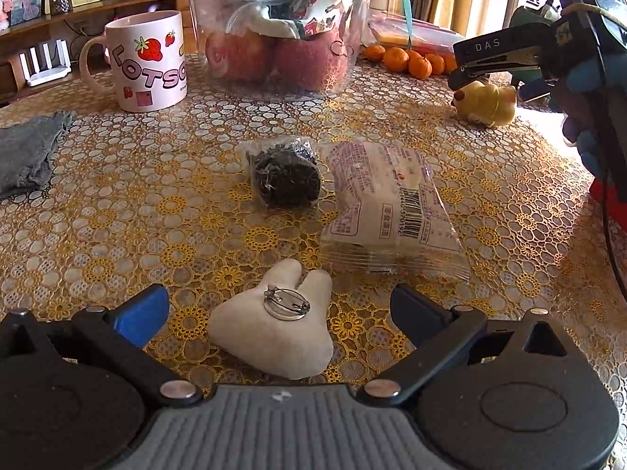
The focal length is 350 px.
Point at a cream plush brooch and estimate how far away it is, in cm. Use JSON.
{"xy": [273, 323], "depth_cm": 12.7}
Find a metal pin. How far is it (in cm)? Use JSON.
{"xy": [287, 303], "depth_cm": 13.3}
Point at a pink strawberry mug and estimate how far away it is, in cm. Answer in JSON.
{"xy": [144, 62], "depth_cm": 29.6}
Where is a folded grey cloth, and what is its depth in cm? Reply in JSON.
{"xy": [12, 159], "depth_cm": 24.9}
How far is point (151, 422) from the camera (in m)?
0.048
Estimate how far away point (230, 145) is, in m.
0.284
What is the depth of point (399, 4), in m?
1.438
